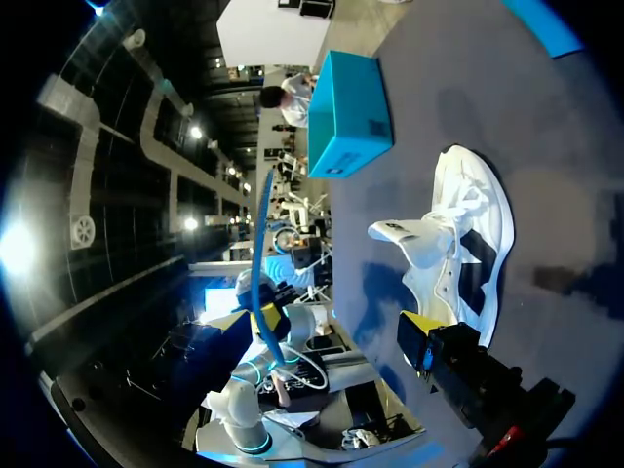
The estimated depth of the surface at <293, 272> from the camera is 3.3 m.
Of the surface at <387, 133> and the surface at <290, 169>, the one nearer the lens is the surface at <387, 133>.
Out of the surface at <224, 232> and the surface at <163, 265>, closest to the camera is the surface at <163, 265>.
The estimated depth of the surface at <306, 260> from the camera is 2.9 m.
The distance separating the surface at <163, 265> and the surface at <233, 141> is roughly 5.6 m.
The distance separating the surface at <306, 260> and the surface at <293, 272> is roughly 0.5 m.
